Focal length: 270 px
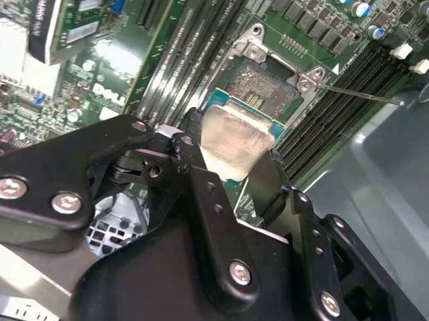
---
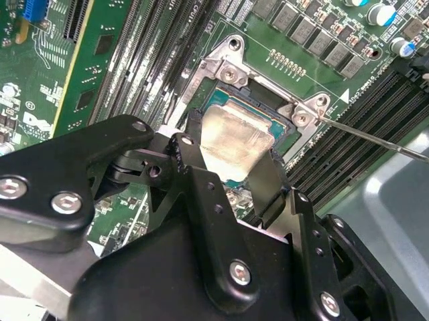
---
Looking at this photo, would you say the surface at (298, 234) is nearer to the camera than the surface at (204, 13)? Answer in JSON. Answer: {"estimate": true}
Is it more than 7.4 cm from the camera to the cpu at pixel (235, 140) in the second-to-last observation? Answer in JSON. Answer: {"estimate": true}
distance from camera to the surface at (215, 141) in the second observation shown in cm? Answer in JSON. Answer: {"estimate_cm": 14.7}
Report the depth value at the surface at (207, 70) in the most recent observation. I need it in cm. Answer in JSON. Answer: {"estimate_cm": 13.5}
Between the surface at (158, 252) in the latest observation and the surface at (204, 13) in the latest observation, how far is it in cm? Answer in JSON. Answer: {"estimate_cm": 10.6}
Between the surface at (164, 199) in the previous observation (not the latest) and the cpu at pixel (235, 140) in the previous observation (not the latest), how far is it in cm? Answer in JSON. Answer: {"estimate_cm": 5.9}
